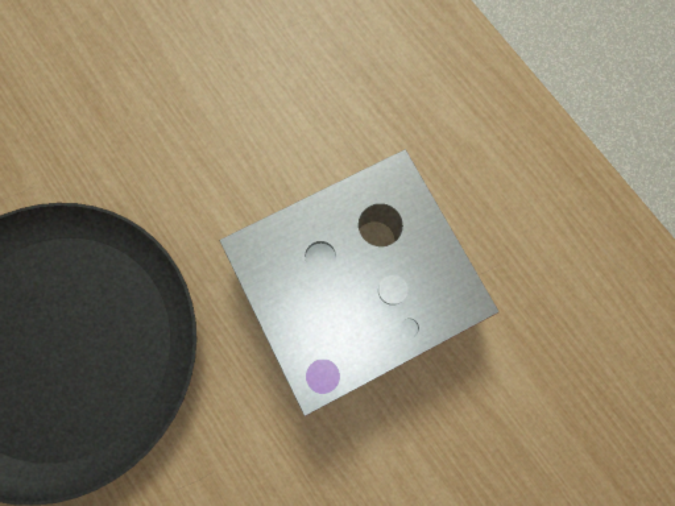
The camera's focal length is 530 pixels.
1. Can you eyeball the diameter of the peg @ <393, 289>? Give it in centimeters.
1.7
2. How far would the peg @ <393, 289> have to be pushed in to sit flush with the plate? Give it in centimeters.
0.6
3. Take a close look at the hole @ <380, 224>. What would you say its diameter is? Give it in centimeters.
2.8
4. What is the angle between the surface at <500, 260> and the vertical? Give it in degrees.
90
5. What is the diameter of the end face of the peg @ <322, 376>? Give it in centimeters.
1.9
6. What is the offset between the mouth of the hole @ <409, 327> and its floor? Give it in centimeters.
0.5
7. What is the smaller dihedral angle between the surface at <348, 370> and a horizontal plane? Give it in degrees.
0
